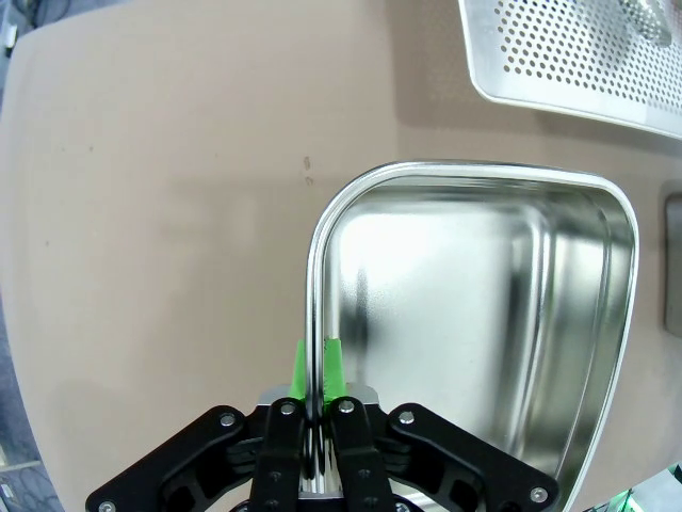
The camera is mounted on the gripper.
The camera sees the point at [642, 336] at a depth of 13 inches.
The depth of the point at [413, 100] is 12 inches.
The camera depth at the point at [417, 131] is 12 inches.
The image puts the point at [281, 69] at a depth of 11 inches.
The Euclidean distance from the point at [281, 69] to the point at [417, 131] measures 5 inches.
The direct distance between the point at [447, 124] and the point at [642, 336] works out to 13 inches.
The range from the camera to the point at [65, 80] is 11 inches.
